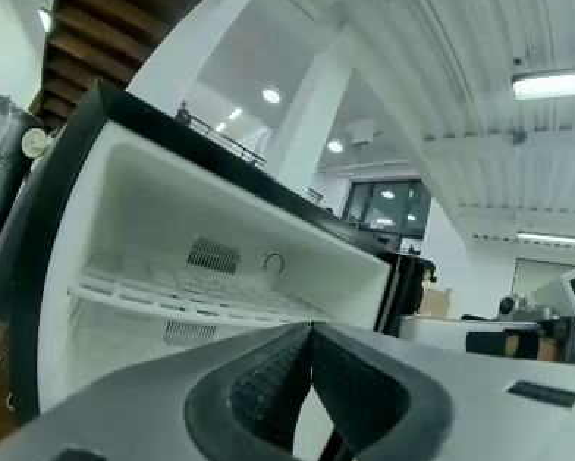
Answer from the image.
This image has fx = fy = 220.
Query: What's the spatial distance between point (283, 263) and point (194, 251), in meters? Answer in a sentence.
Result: The real-world distance between point (283, 263) and point (194, 251) is approximately 0.19 m.
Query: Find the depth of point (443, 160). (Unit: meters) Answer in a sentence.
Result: Seen from the camera, point (443, 160) lies at a depth of 2.43 m.
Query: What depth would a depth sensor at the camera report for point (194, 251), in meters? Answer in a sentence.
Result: The camera is separated from point (194, 251) by 0.36 m.
